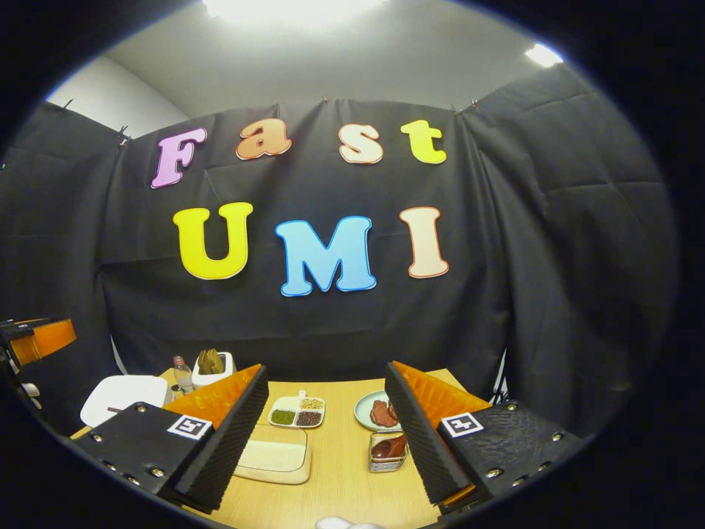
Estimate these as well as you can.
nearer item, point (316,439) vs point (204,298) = Point (316,439)
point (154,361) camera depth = 70.2 cm
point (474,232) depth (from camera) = 94.2 cm
